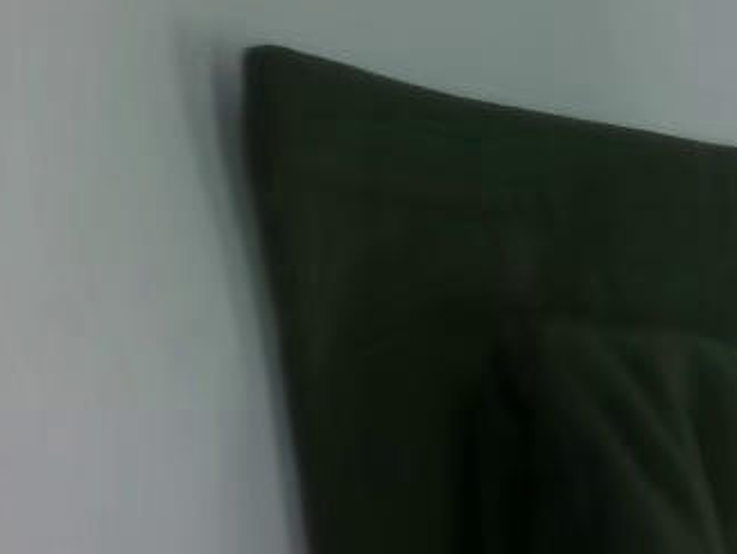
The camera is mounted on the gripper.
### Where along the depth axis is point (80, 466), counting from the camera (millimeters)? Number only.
186

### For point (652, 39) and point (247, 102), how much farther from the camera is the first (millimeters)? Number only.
62

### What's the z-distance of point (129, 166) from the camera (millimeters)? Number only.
209

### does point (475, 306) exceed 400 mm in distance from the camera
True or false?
False.

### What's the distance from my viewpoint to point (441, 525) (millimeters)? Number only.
222

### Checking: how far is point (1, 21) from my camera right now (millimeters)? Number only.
204

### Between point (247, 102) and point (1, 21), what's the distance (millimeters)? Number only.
42

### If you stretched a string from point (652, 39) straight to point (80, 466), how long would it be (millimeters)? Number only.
158

